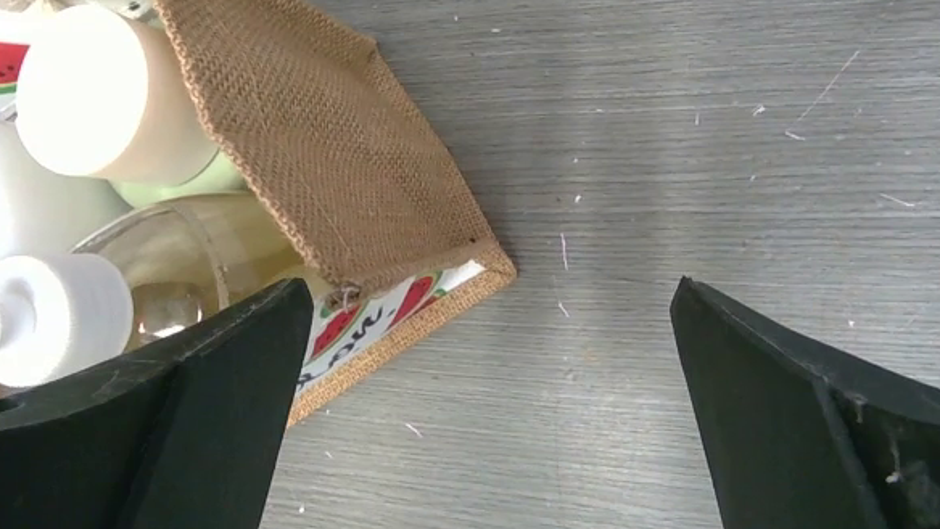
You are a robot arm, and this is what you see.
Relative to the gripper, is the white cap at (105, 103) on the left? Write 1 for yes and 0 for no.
1
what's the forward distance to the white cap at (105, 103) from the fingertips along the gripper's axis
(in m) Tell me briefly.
Something like 0.050m.
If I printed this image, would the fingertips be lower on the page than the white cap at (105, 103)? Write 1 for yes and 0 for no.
1.
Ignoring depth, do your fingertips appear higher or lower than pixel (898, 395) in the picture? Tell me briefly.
The fingertips are higher in the picture.
